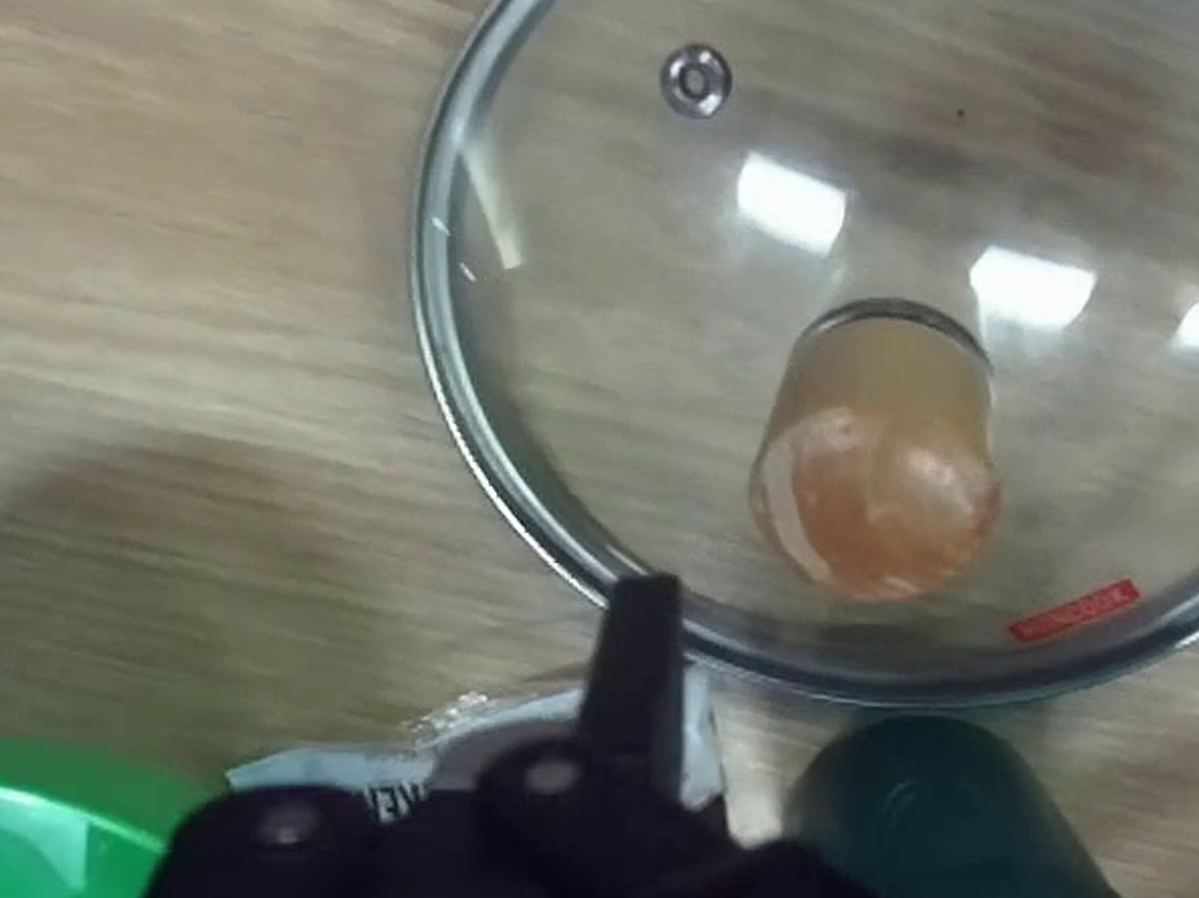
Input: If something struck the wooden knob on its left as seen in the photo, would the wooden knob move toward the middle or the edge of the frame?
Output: The edge.
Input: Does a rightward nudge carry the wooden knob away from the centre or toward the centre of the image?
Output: Away from the centre.
